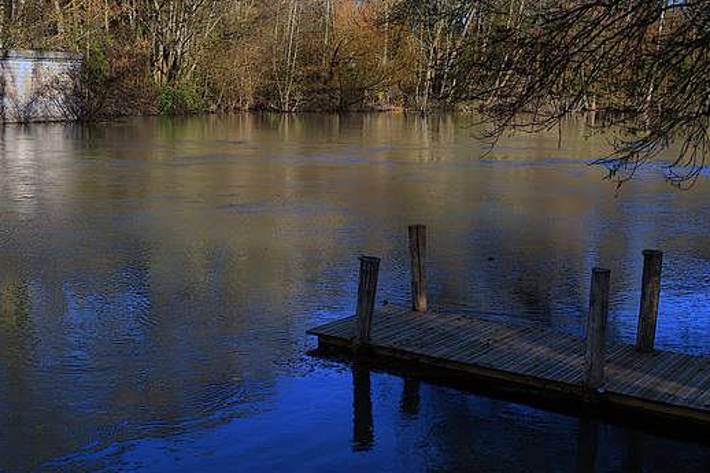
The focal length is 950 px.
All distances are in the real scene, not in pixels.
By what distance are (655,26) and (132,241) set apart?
7.14 m

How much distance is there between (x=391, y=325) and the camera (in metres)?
8.58

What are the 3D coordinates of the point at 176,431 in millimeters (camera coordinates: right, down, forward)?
(-1218, 1325, 6423)

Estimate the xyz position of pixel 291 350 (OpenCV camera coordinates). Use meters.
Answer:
(-0.56, 0.99, 8.24)

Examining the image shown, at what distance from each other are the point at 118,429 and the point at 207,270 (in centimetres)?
480

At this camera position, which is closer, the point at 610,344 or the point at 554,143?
the point at 610,344

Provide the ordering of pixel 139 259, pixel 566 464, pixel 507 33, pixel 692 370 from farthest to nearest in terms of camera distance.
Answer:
pixel 139 259 → pixel 507 33 → pixel 692 370 → pixel 566 464

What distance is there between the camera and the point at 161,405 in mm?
6869

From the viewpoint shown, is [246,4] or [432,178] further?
[246,4]

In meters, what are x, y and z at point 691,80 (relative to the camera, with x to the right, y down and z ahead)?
(2.93, -1.36, 8.31)

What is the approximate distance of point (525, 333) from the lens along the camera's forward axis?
331 inches

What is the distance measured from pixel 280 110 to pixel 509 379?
159 feet

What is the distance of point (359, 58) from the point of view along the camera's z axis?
57977mm

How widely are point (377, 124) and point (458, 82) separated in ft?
116

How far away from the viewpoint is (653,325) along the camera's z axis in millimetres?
7812

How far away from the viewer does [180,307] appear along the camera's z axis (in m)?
9.49

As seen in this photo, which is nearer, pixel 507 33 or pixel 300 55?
pixel 507 33

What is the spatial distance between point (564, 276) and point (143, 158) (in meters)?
15.5

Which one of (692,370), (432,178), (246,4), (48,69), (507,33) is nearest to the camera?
(692,370)

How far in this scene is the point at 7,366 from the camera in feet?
24.9

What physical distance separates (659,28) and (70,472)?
320 inches

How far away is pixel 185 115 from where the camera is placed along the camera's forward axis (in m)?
47.5

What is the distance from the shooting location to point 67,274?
35.2 ft
